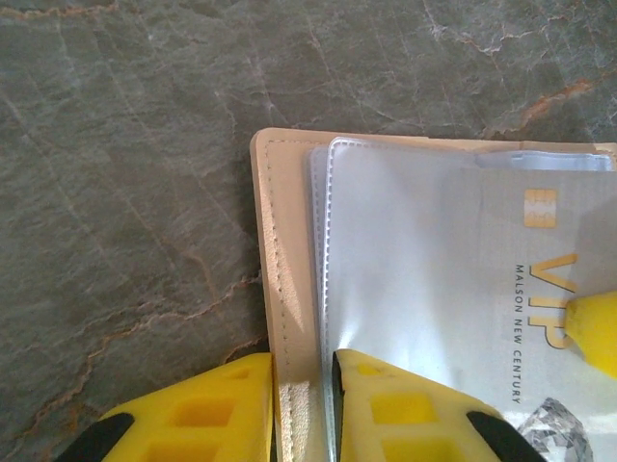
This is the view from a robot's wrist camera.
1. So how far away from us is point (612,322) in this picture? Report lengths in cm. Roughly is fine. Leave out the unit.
10
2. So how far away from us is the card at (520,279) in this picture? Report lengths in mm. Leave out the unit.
118
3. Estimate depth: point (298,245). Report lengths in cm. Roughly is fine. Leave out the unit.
10
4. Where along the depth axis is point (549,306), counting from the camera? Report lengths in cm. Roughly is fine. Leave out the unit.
12
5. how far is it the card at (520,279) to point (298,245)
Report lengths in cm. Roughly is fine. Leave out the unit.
7
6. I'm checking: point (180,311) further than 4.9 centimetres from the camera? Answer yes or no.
Yes
